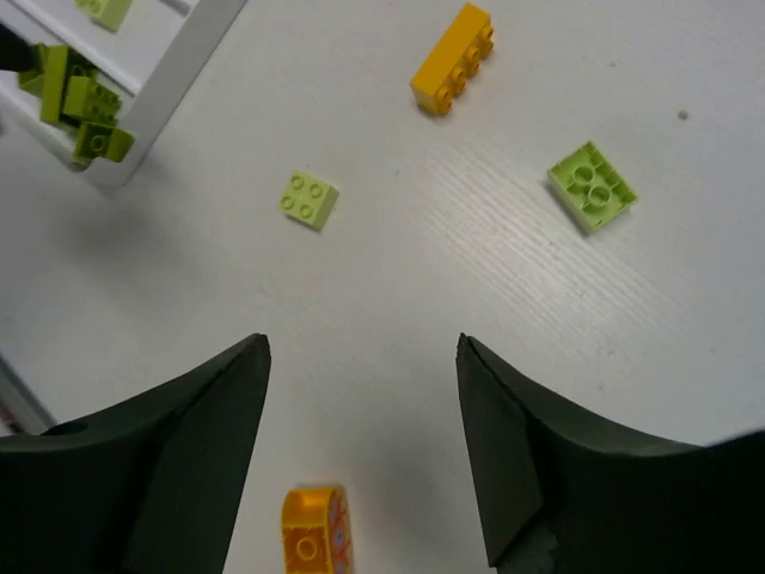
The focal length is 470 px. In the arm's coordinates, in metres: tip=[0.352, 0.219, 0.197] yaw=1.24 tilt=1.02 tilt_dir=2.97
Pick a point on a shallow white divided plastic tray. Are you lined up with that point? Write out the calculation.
Shallow white divided plastic tray: at (189, 29)
Spot straight below the gripper: (438, 348)
Gap right in the picture ≈ -0.184 m
Gap up in the picture ≈ 0.241 m
Picture right, in the arm's axes = (cos(yaw), sin(yaw)) = (cos(1.24), sin(1.24)) = (0.325, 0.946)
Picture up, in the arm's axes = (-sin(yaw), cos(yaw)) = (-0.946, 0.325)
Move = gap right × picture right + gap up × picture up = -0.184 × (0.325, 0.946) + 0.241 × (-0.946, 0.325) = (-0.288, -0.096) m
New position = tip + move = (0.352, 0.219) + (-0.288, -0.096) = (0.064, 0.123) m
Length of the move = √((-0.288)² + (-0.096)²) = 0.304 m
Lined up (within 0.02 m)? 0.304 ≥ 0.02, so no
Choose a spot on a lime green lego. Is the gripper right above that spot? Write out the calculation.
Lime green lego: at (591, 190)
Spot straight below the gripper: (438, 348)
Gap right in the picture ≈ 0.098 m
Gap up in the picture ≈ 0.096 m
Picture right, in the arm's axes = (cos(yaw), sin(yaw)) = (cos(1.24), sin(1.24)) = (0.325, 0.946)
Picture up, in the arm's axes = (-sin(yaw), cos(yaw)) = (-0.946, 0.325)
Move = gap right × picture right + gap up × picture up = 0.098 × (0.325, 0.946) + 0.096 × (-0.946, 0.325) = (-0.059, 0.124) m
New position = tip + move = (0.352, 0.219) + (-0.059, 0.124) = (0.293, 0.343) m
Length of the move = √((-0.059)² + 0.124²) = 0.137 m
Lined up (within 0.02 m)? 0.137 ≥ 0.02, so no
